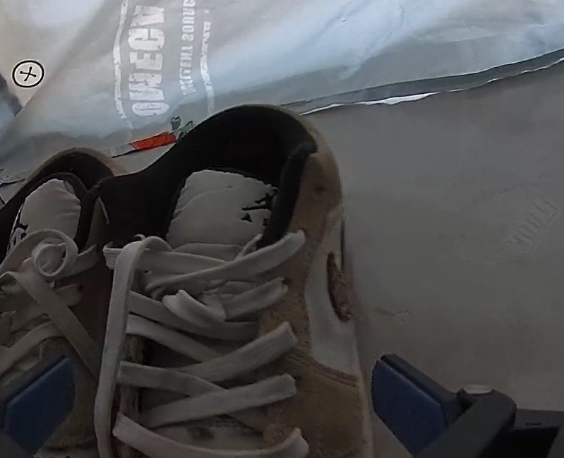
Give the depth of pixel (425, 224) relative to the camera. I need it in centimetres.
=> 24.6 cm.
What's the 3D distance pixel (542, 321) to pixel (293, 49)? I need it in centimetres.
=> 27.0 cm.
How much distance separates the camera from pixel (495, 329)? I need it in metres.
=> 0.195 m.
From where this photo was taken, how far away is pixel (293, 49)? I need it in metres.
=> 0.380 m.
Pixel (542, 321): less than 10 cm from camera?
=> No.
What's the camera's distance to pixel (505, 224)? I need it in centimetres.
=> 23.3 cm.
